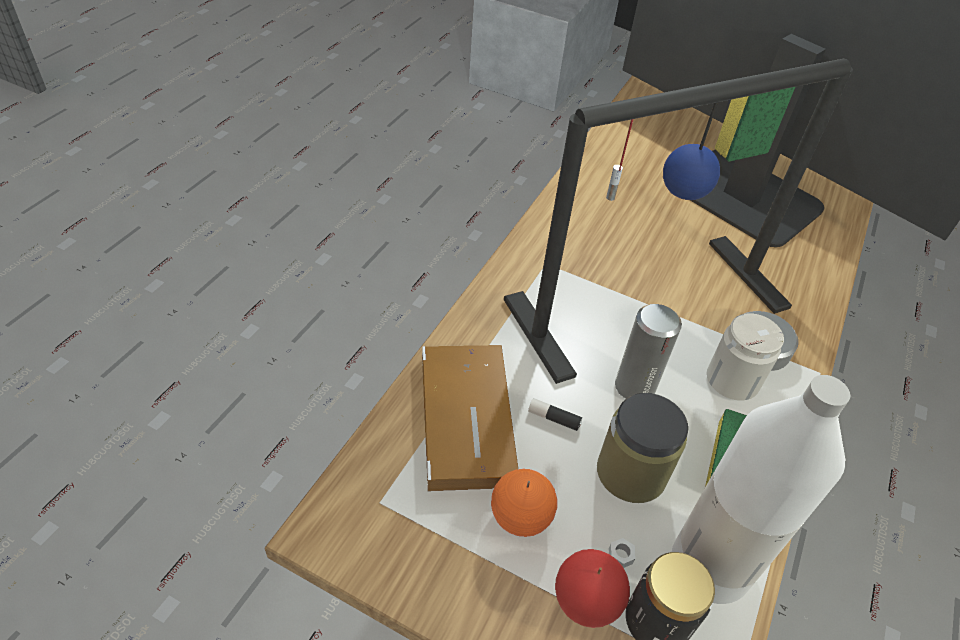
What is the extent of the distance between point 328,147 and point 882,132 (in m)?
2.086

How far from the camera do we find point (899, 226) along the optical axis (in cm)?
267.1

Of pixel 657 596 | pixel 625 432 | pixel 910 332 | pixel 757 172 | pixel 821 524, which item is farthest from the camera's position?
pixel 910 332

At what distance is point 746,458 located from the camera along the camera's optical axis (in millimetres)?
629

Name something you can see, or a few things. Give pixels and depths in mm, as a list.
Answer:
- monitor [871,122]: 1046 mm
- can [648,350]: 872 mm

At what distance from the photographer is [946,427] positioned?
206.9 centimetres

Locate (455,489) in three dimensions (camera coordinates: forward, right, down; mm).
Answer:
(845, -28, 192)

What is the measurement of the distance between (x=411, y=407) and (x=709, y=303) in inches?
18.39

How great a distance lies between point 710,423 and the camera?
93.5 centimetres

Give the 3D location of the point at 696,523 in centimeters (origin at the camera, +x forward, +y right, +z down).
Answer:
(73.6, 21.4, 20.1)

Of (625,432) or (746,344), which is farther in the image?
(746,344)

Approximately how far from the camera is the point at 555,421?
91.0 centimetres

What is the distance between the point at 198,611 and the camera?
5.228ft

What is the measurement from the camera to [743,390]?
0.940m

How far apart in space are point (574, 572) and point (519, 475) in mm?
116

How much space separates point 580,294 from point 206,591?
43.95 inches

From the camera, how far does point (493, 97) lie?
3.071m

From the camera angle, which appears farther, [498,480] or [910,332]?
[910,332]
